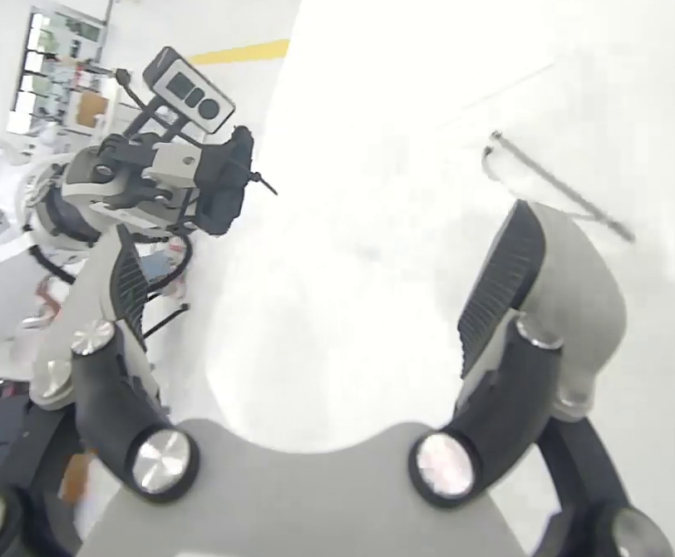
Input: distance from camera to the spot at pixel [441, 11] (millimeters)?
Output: Estimated at 259 mm.
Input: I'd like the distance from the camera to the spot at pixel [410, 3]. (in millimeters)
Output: Somewhere near 282 mm.
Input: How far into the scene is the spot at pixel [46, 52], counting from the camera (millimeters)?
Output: Roughly 4319 mm.
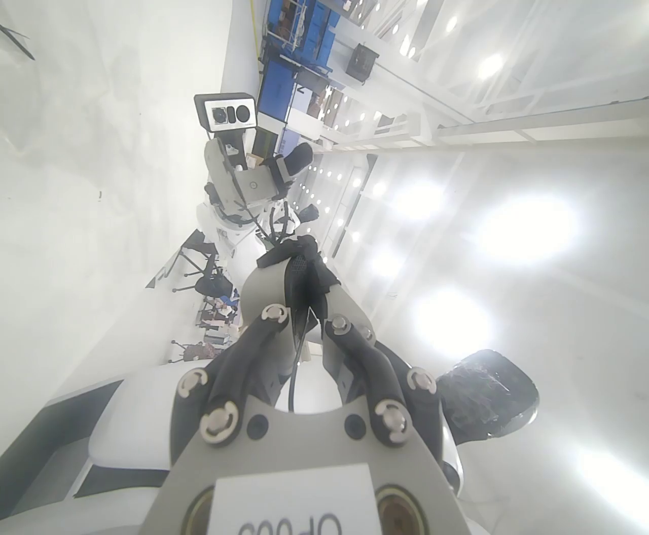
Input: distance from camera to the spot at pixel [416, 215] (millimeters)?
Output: Estimated at 4590 mm.
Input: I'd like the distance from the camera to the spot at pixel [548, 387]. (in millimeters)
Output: Somewhere near 2592 mm.
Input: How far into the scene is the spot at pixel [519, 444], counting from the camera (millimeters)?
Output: Roughly 2736 mm.
